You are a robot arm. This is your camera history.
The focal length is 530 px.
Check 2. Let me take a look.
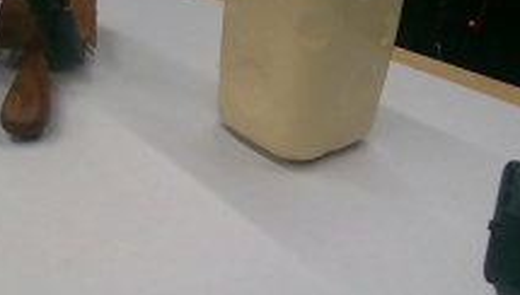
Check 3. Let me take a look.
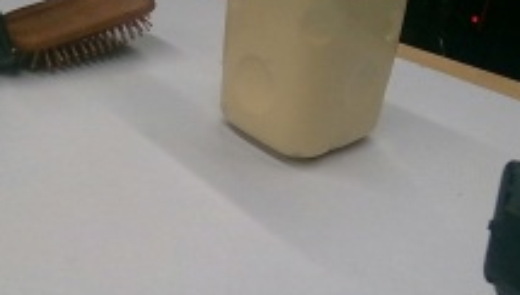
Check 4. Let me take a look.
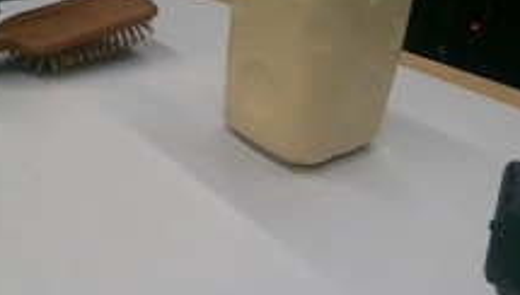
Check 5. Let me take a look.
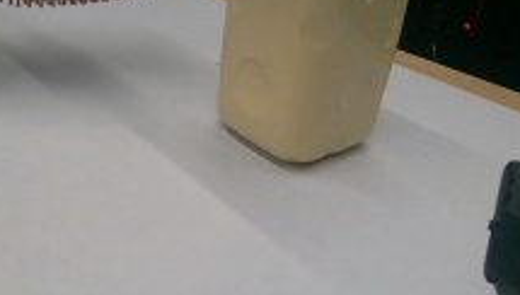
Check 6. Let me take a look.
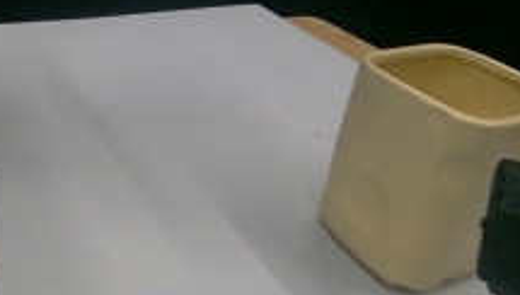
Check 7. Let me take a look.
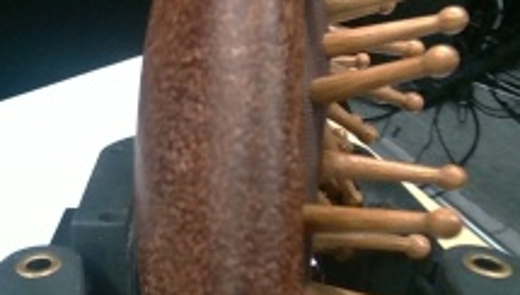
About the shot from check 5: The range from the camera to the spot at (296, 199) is 28.8 centimeters.
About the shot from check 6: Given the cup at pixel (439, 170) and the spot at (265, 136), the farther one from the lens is the spot at (265, 136).
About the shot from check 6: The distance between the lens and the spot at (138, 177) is 34.4 centimeters.
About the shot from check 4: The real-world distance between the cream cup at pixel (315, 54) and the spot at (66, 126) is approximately 16.9 centimeters.
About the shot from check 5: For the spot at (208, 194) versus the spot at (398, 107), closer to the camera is the spot at (208, 194).
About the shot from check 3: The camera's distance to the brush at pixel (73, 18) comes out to 40.3 centimeters.
